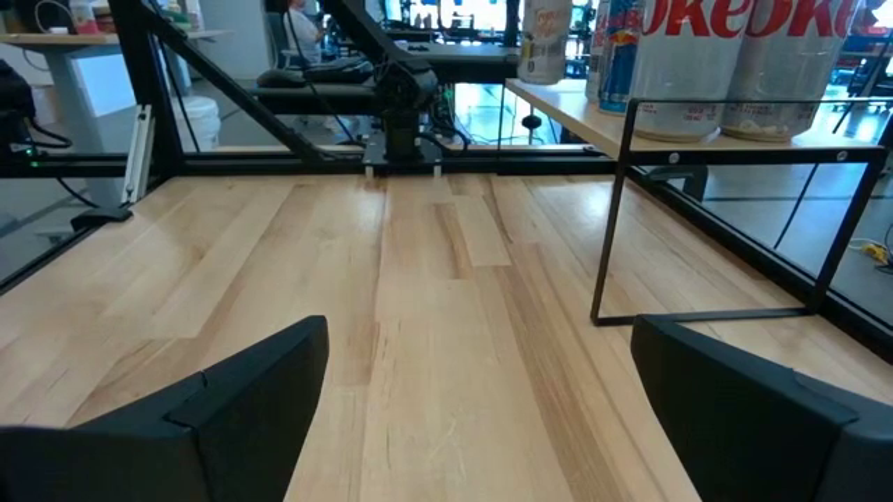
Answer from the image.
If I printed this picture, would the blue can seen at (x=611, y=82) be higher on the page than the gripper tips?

yes

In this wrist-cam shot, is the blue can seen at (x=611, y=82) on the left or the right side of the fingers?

right

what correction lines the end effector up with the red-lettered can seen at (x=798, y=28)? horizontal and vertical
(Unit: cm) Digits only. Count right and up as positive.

23.3, 9.2

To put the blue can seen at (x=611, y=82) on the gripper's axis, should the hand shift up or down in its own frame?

up

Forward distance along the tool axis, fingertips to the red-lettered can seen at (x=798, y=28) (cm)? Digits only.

24.6

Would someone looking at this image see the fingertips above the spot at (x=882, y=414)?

yes

